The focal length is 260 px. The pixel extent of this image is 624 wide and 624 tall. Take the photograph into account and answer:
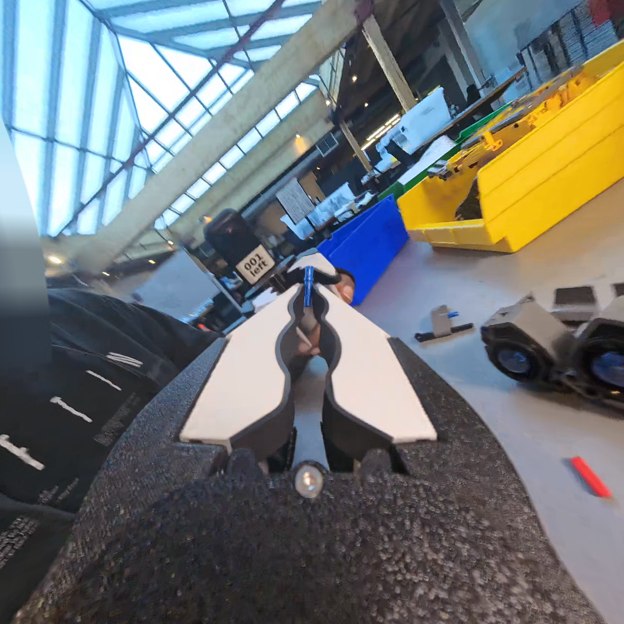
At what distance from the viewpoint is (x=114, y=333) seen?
0.322m

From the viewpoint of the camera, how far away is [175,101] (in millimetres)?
4680

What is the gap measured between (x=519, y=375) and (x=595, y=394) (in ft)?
0.109

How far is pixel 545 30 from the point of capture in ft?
11.565

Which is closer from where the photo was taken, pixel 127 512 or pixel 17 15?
pixel 127 512

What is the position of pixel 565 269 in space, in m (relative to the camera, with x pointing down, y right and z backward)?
(-0.036, 0.218, -0.225)

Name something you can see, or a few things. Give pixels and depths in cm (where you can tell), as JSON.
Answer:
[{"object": "worktop", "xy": [473, 290], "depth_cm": 28.6}, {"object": "small blue pin", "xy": [308, 286]}]

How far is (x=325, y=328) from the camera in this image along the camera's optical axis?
0.103 m

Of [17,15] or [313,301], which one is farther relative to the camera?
[17,15]

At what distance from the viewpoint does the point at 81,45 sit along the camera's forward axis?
11.887 ft

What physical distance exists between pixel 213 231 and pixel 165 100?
621.1 cm

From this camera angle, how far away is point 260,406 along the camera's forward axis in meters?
0.071

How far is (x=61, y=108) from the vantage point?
385.9 centimetres

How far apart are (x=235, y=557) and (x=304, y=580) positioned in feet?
0.038

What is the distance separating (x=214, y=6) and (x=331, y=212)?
3.975 meters

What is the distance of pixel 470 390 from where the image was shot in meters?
0.190

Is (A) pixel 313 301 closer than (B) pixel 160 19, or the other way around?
(A) pixel 313 301

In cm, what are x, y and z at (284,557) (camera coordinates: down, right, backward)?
(3.9, -0.4, -4.2)
